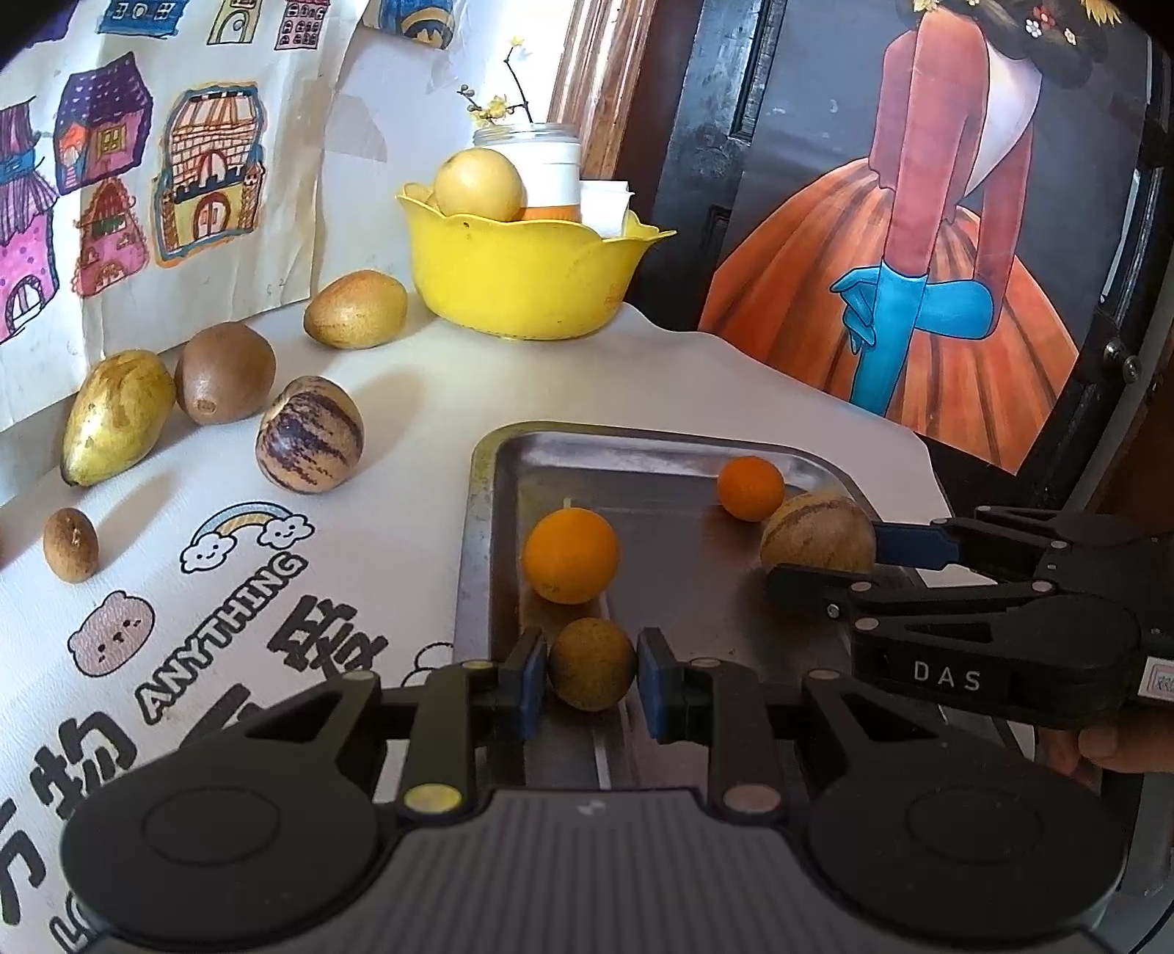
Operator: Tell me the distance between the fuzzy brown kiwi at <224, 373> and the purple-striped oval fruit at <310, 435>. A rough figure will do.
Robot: About 9 cm
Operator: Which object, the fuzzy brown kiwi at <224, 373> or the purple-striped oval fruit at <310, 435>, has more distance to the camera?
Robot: The fuzzy brown kiwi
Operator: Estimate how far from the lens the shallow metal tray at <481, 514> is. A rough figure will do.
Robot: About 21 cm
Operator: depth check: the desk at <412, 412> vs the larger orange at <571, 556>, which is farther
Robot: The desk
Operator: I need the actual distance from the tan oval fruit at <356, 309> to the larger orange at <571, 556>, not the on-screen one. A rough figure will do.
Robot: About 24 cm
